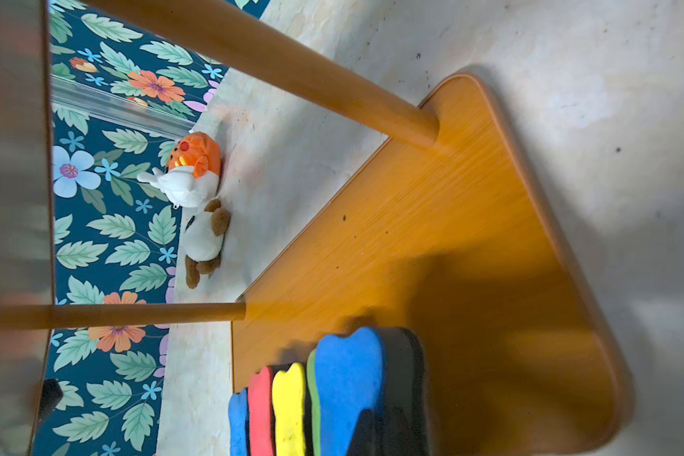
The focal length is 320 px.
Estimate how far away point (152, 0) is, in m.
0.08
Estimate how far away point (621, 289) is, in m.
0.10
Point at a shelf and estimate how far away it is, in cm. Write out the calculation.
Position in the image: (445, 240)
Opposite edges: (326, 206), (588, 451)
Size in the image = sqrt((588 - 326)^2 + (451 - 206)^2) = 359 px
Real size ≈ 16.6 cm
Distance from the camera = focal length * real size / size in the image = 320 * 16.6 / 359 = 14.8 cm
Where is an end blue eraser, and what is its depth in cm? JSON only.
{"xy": [348, 384], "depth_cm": 11.0}
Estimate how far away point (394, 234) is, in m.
0.16
